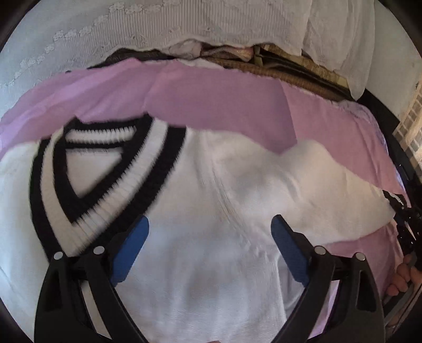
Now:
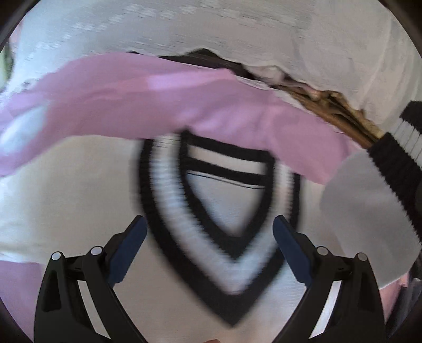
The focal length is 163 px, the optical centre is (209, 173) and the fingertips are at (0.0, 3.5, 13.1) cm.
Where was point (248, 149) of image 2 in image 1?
[126, 119]
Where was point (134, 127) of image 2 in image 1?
[43, 133]
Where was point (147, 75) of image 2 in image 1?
[62, 87]
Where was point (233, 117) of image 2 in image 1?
[121, 96]
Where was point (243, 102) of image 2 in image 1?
[135, 80]
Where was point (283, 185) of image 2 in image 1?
[157, 142]
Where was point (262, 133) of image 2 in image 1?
[147, 100]
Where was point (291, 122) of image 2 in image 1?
[189, 82]
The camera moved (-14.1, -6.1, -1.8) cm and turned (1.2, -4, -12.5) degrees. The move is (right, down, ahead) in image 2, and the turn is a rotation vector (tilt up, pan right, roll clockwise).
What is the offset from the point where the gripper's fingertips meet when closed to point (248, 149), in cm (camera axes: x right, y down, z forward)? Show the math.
Same point in image 1: (126, 119)
Lens distortion: too large to triangulate
Depth ≈ 22.8 cm
Right of the camera ≈ 5.6 cm
Down from the camera ≈ -3.4 cm
Offset = (right, down, depth) - fingertips = (5.6, -3.4, 22.8) - (0.0, 3.5, 13.1) = (5.6, -6.9, 9.7) cm
Between the fingers? no
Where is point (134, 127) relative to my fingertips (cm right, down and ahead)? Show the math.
Same point in image 1: (43, 133)
Lens distortion: too large to triangulate
Depth ≈ 19.1 cm
Right of the camera ≈ -9.8 cm
Down from the camera ≈ -6.0 cm
Offset = (right, down, depth) - fingertips = (-9.8, -6.0, 19.1) - (0.0, 3.5, 13.1) = (-9.8, -9.5, 6.0) cm
Between the fingers? no
